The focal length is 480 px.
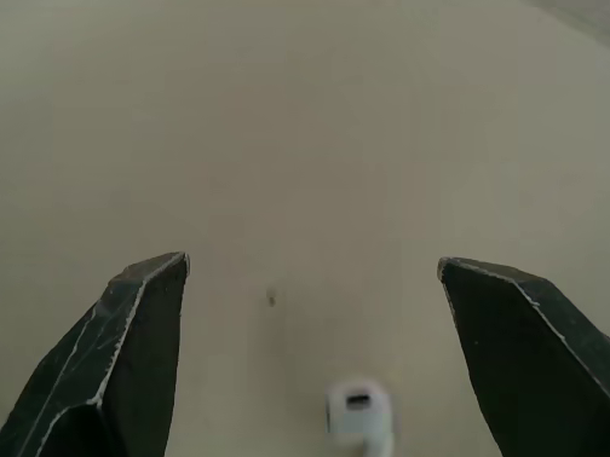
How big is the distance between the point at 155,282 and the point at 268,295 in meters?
0.060

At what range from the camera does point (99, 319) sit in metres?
0.068

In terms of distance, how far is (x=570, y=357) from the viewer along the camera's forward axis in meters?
0.064

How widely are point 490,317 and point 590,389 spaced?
0.022m

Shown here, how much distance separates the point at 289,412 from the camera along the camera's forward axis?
123 millimetres

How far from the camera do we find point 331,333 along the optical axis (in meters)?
0.131

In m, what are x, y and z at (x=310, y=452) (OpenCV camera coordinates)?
(0.001, 0.056, 0.119)

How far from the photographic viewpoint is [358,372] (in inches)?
4.94

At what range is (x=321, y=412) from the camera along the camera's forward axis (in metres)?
0.122

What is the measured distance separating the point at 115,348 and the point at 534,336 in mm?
60

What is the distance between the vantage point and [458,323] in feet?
0.313

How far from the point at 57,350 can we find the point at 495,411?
6.8 cm

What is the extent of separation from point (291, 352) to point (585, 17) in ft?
0.561

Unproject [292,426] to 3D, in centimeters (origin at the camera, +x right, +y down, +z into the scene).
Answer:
(-0.3, 5.1, 12.1)

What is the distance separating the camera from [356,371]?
0.413 feet

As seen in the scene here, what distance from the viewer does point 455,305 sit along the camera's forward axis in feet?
0.317

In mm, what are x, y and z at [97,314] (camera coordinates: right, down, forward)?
(-31, 13, 69)
